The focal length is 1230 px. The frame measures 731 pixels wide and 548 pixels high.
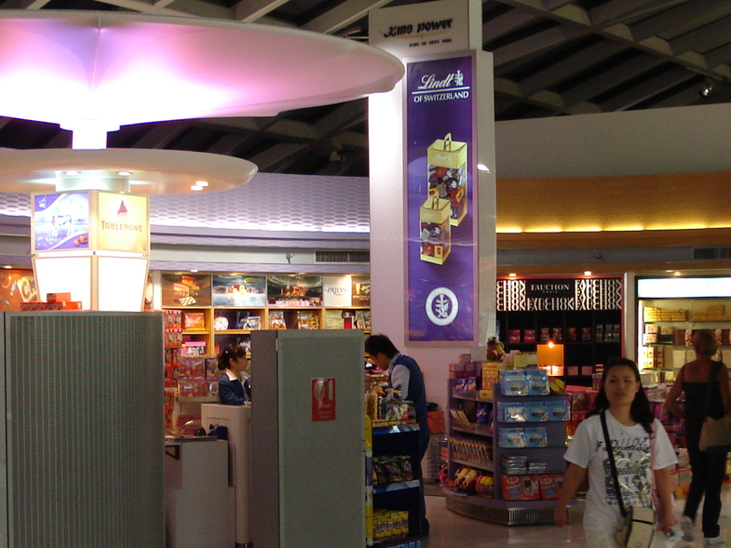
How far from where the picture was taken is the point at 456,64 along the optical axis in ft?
38.1

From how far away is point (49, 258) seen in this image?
9.21 meters

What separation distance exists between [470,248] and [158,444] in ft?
17.3

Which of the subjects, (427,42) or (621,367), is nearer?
(621,367)

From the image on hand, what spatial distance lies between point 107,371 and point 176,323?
29.2 ft

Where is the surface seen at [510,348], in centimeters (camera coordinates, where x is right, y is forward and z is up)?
(175, 1476, -90)

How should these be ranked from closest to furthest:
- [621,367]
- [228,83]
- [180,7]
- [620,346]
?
[621,367] < [228,83] < [620,346] < [180,7]

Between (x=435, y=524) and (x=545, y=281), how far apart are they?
5.12 metres

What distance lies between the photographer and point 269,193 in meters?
15.7

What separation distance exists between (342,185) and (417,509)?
7.65 m

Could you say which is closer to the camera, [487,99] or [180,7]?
[487,99]

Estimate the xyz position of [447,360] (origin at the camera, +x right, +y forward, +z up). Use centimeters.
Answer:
(80, 1195, -84)

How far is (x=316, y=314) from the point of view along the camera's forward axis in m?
16.5

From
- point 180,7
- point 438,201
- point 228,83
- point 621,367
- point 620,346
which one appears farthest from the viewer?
point 180,7

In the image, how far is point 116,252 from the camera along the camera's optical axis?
9226mm

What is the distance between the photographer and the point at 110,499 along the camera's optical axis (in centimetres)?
650

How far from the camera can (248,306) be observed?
15852mm

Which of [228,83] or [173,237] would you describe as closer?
[228,83]

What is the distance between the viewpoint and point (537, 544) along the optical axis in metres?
9.11

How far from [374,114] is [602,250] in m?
3.97

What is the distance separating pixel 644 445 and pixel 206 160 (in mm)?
4420

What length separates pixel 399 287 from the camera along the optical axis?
11.8 m

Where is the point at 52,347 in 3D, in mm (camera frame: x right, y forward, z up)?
(-1597, 6335, -378)
